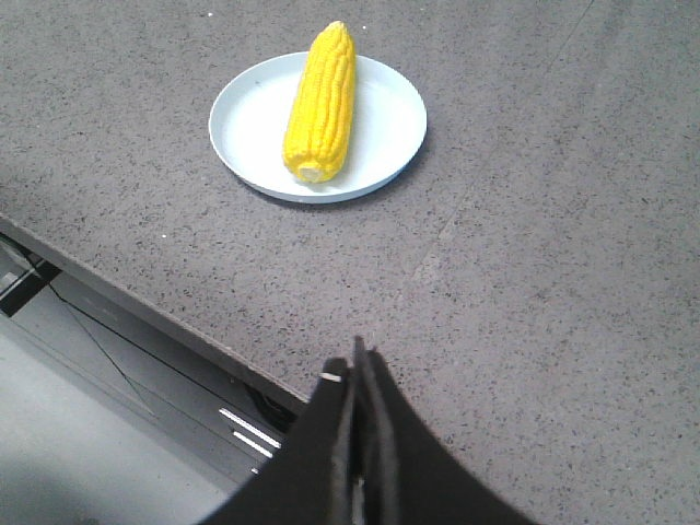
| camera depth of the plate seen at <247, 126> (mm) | 471 |
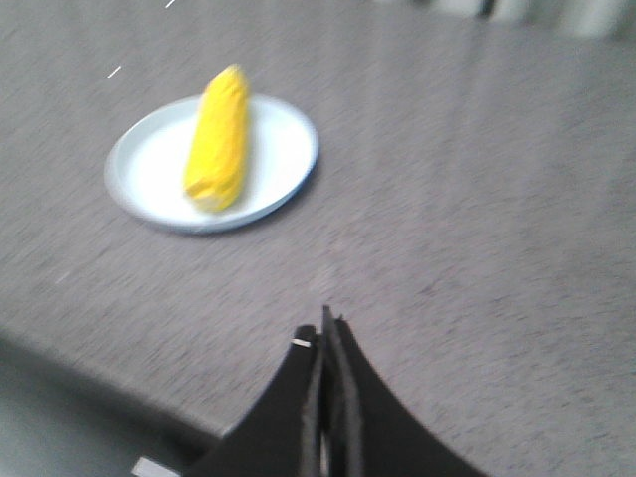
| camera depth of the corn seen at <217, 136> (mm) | 421 |
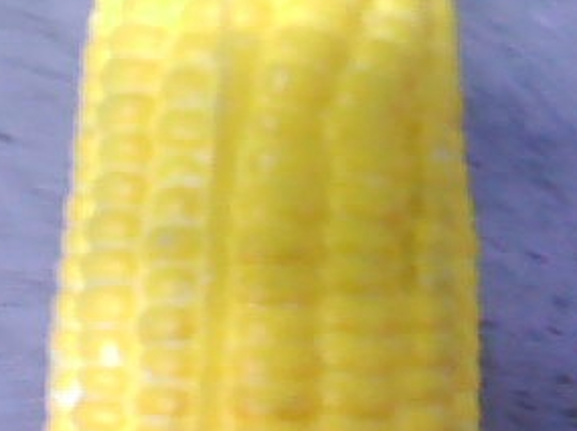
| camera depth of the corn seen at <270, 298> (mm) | 95 |
